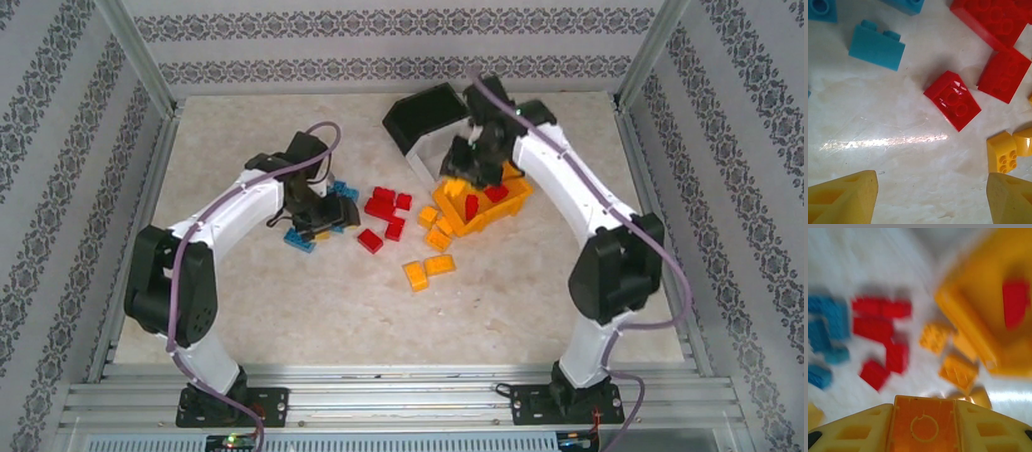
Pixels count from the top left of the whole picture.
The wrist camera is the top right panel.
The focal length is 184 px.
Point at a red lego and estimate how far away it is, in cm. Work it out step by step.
Location: (952, 100)
Opposite edges: (936, 80), (972, 118)
Apparent size = sqrt((972 - 936)^2 + (118 - 80)^2) = 52 px
True size: about 5.1 cm
Depth = focal length * true size / apparent size = 184 * 5.1 / 52 = 18.0 cm
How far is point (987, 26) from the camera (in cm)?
15.1
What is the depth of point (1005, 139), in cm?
23.1
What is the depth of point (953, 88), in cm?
16.1
